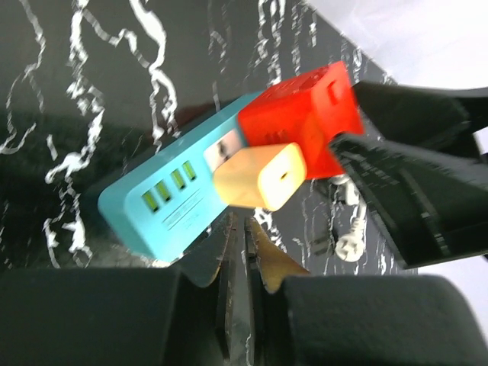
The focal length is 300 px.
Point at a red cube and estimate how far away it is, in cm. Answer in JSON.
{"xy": [310, 107], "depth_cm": 17.1}
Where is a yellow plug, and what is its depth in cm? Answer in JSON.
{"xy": [261, 175], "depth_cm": 16.4}
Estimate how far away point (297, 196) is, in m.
0.32
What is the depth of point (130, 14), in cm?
18.3
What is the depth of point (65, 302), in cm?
3.2
